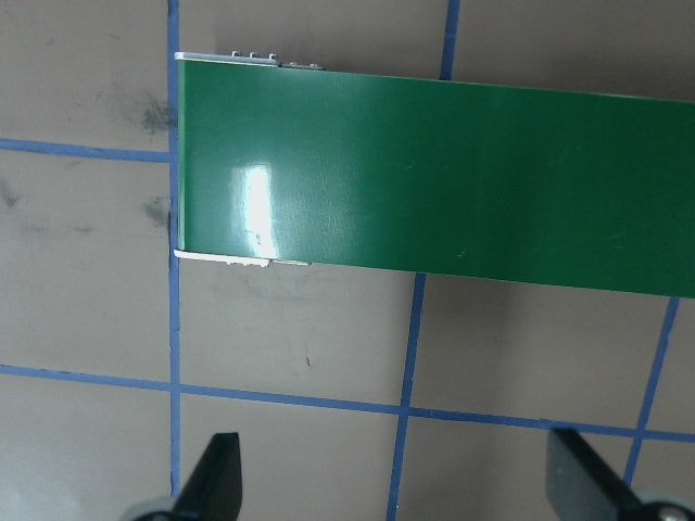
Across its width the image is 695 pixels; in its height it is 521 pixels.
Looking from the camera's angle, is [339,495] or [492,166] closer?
[492,166]

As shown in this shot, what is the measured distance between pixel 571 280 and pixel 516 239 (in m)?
0.06

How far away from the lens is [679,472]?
0.52 m

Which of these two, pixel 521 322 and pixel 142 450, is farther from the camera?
pixel 142 450

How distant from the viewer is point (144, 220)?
0.49 metres

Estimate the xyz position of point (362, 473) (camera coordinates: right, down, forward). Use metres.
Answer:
(0.011, 0.230, 0.540)

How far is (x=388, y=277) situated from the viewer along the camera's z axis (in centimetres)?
48.6

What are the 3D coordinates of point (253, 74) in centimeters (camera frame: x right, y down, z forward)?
(-7.5, -14.1, 38.1)

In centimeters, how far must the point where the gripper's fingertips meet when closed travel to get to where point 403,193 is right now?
26.1

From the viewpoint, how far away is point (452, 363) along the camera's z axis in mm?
504

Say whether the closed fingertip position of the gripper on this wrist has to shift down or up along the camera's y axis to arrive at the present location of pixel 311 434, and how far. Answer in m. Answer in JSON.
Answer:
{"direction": "down", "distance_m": 0.127}

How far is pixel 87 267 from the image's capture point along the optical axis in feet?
1.65

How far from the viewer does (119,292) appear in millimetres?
506

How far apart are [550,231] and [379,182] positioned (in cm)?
14.0

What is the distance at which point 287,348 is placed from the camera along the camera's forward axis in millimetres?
510

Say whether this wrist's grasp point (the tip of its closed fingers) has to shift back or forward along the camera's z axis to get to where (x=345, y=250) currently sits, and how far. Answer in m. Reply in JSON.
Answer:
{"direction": "forward", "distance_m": 0.247}

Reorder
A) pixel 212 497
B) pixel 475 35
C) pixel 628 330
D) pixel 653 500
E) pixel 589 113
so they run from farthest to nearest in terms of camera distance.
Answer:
pixel 653 500
pixel 628 330
pixel 475 35
pixel 589 113
pixel 212 497

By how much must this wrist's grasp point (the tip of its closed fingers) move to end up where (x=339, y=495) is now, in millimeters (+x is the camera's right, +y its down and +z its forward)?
(-26, 199, 388)

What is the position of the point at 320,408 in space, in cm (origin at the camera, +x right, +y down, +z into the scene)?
(-3.3, 15.6, 52.4)

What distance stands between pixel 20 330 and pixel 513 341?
506 mm

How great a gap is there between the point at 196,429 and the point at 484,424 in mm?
305

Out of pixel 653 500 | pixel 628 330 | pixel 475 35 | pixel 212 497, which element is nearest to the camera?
pixel 212 497

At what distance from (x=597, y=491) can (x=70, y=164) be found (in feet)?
1.67

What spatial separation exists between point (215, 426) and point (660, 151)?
486 millimetres

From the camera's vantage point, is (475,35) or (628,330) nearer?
(475,35)

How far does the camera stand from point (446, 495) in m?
0.54

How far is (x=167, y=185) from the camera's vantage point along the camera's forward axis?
477 mm
